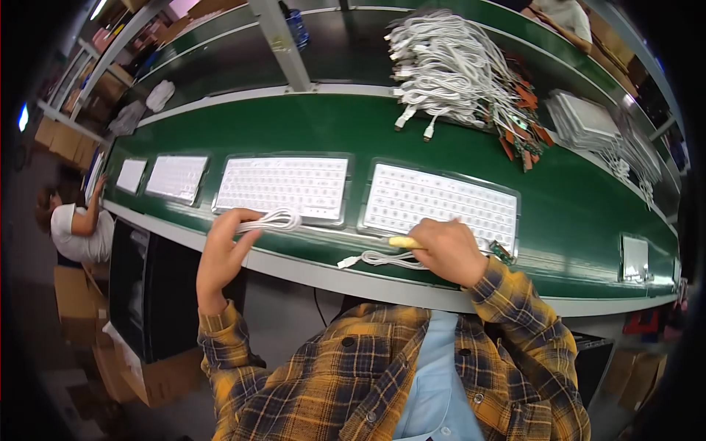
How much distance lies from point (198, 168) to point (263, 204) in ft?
0.88

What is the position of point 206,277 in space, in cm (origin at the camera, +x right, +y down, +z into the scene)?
(-19.7, 6.9, 25.5)

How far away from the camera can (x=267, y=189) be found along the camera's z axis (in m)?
0.46

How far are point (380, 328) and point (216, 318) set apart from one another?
9.18 inches

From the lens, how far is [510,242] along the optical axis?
0.37 m

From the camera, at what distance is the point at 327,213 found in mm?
432

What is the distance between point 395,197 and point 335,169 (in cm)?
13.3

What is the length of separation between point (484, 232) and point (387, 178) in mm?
216

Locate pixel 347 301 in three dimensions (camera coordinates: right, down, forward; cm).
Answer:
(-1.2, 19.2, 56.7)

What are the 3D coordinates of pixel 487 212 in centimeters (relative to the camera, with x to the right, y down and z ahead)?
(26.5, -2.7, 38.7)

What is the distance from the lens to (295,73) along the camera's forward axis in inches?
17.09

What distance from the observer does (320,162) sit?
1.488 ft

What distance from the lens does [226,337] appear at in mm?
274

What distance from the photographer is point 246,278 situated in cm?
120.2

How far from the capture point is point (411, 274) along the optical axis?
0.40 m

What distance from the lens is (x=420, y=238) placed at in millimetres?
295
